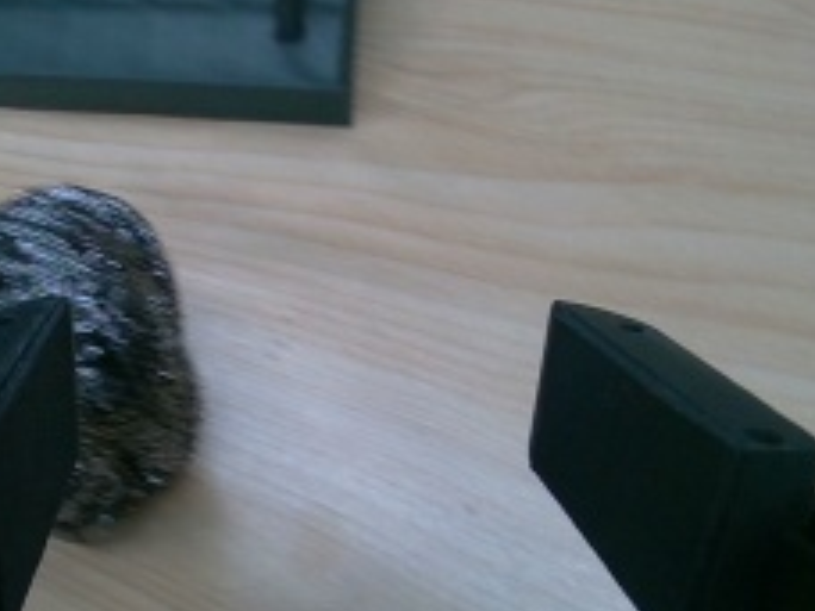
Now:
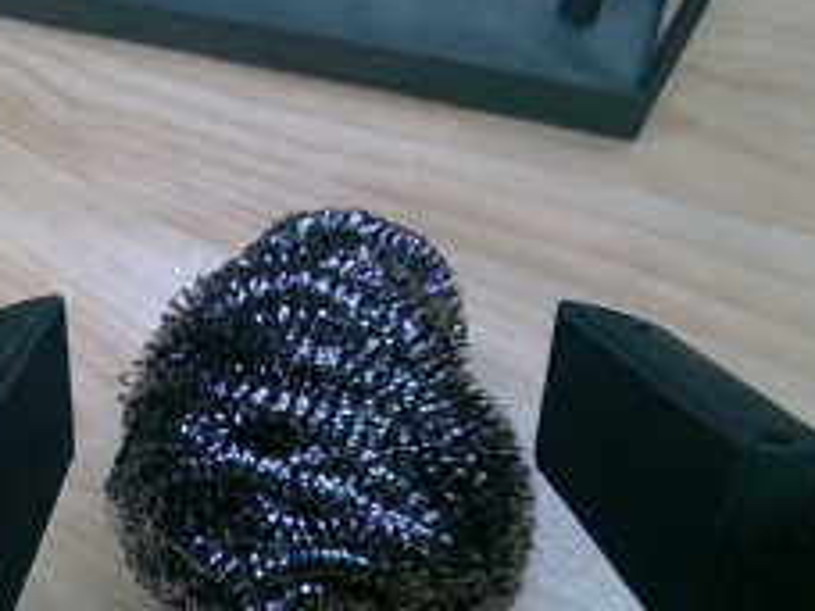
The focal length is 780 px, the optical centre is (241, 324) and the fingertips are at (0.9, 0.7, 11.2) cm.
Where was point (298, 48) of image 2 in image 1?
[83, 91]
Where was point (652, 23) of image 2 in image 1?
[343, 34]
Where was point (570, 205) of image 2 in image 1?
[299, 180]
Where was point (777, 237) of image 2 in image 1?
[458, 182]
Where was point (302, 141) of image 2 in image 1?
[90, 162]
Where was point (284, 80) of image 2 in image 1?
[74, 118]
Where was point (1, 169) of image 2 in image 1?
out of view
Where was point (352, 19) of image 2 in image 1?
[122, 62]
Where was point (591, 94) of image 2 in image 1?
[308, 94]
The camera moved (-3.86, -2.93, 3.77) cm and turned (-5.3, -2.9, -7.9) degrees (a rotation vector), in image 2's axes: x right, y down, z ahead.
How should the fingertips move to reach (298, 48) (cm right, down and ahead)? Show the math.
In image 1: (83, 91)
Lens distortion: small
With the camera's turn undone = (83, 91) rotated by (5.3, 2.9, 7.9) degrees = (158, -5)
Disparity in x = 158 - 298 = -140 px
Pixels from centre = 158 - 241 = -83 px
Depth = (focal length × move right - pixels from centre × move ahead) / disparity = (780 × (-3.86) - (-83) × 3.77) / (-140) = (-3010.8 - (-312.91)) / (-140) = -2697.89 / (-140) = 19.3 cm
Right of the camera = (x - centre x) × depth / focal length = (298 - 241) × 19.3 / 780 = 1.4 cm
Down from the camera = (y - centre y) × depth / focal length = (48 - 324) × 19.3 / 780 = -6.8 cm
From the fingertips = (right, down, depth) - fingertips = (1.4, -6.8, 19.3) - (0.9, 0.7, 11.2) = (0.5, -7.5, 8.1) cm
Would closing now pinch that exact spot? no
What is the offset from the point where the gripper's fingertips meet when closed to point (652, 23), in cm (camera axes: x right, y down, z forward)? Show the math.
In image 1: (343, 34)
Lens distortion: small
With the camera's turn undone = (343, 34) rotated by (5.3, 2.9, 7.9) degrees = (434, -34)
Disparity in x = 434 - 652 = -218 px
Pixels from centre = 434 - 241 = 193 px
Depth = (focal length × move right - pixels from centre × move ahead) / disparity = (780 × (-3.86) - 193 × 3.77) / (-218) = (-3010.8 - 727.61) / (-218) = -3738.41 / (-218) = 17.1 cm
Right of the camera = (x - centre x) × depth / focal length = (652 - 241) × 17.1 / 780 = 9.0 cm
Down from the camera = (y - centre y) × depth / focal length = (23 - 324) × 17.1 / 780 = -6.6 cm
From the fingertips = (right, down, depth) - fingertips = (9.0, -6.6, 17.1) - (0.9, 0.7, 11.2) = (8.1, -7.3, 5.9) cm
Would closing now pinch that exact spot? no
